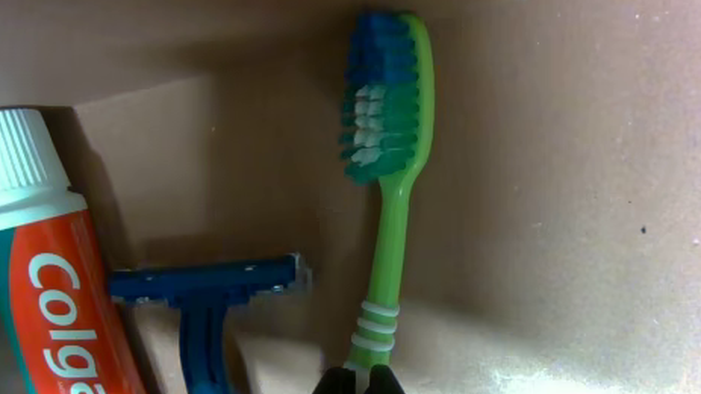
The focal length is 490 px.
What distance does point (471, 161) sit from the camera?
0.102 meters

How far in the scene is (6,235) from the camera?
3.66 inches

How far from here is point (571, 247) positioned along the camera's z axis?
0.101 meters

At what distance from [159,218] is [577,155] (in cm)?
9.1

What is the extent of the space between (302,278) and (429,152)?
0.037m

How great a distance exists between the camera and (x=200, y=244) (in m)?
0.111

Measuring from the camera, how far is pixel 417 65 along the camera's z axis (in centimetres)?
9.6

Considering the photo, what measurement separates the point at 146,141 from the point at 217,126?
0.017m

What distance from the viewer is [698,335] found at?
0.330 ft

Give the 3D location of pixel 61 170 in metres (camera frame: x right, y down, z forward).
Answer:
(-0.060, -0.006, 0.102)

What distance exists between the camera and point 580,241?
0.101 m

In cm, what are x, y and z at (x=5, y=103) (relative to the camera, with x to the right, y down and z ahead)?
(-6.9, -1.9, 9.8)

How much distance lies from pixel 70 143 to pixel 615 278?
4.83 inches

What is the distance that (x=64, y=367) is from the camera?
9.6cm

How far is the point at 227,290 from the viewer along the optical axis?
10.0 cm

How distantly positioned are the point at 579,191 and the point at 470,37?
3.8 centimetres

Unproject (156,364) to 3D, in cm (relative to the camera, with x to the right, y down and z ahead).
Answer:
(-4.6, 4.0, 11.5)

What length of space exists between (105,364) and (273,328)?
0.035 meters
